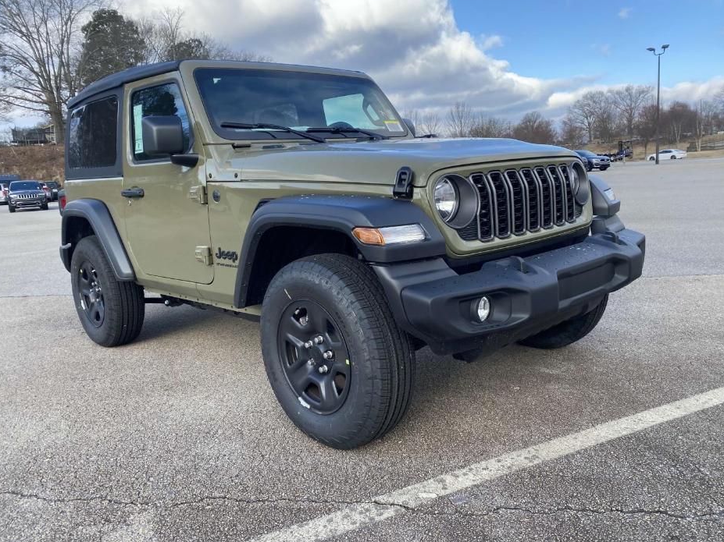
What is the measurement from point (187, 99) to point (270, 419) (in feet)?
6.48

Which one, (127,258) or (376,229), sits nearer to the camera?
(376,229)

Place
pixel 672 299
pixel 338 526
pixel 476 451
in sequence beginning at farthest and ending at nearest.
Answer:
pixel 672 299
pixel 476 451
pixel 338 526

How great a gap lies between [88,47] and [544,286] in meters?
56.8

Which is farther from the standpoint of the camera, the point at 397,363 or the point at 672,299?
the point at 672,299

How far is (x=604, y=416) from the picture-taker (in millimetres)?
3034

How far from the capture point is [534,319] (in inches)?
102

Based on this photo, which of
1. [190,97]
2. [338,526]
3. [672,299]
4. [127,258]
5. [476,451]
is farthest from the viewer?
[672,299]

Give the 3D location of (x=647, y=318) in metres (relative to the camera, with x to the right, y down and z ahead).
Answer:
(2.33, 0.39, 4.75)

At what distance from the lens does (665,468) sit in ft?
8.17

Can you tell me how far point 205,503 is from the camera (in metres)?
2.46

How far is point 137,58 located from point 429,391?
175 feet

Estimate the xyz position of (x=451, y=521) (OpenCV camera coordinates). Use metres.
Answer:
(0.34, 0.95, 2.23)

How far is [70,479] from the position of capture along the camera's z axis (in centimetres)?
271

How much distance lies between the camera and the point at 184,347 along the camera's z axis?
4.65m

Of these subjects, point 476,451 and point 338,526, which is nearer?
point 338,526

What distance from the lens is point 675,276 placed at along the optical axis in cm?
618

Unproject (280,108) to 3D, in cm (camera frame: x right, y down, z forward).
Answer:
(-52, -106, 378)

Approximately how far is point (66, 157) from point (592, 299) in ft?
14.5

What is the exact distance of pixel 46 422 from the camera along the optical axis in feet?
11.0

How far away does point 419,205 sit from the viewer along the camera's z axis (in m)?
2.56

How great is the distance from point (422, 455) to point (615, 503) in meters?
0.84

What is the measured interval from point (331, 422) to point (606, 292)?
1.59 m
